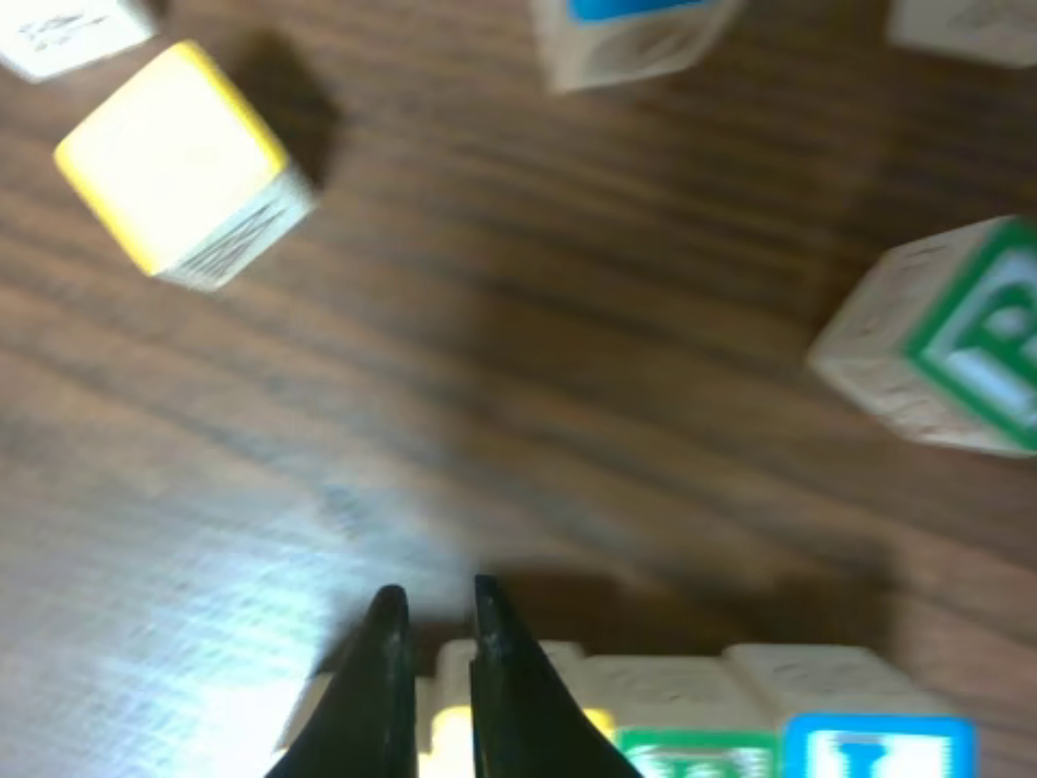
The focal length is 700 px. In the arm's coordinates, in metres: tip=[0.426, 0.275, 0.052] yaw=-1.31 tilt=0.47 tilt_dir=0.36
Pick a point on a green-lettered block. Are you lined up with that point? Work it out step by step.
Green-lettered block: at (968, 344)
Spot straight below the gripper: (434, 556)
Offset right in the image ~ 0.090 m
Offset up in the image ~ 0.043 m
Image right, in the arm's axes = (cos(yaw), sin(yaw)) = (cos(-1.31), sin(-1.31)) = (0.258, -0.966)
Image up, in the arm's axes = (-sin(yaw), cos(yaw)) = (0.966, 0.258)
Move = offset right * image right + offset up * image up = 0.090 * (0.258, -0.966) + 0.043 * (0.966, 0.258) = (0.065, -0.076) m
New position = tip + move = (0.426, 0.275) + (0.065, -0.076) = (0.491, 0.199) m
Distance to move = sqrt(0.065**2 + (-0.076)**2) = 0.100 m
Lined up (within 0.02 m)? 0.100 >= 0.02, so no
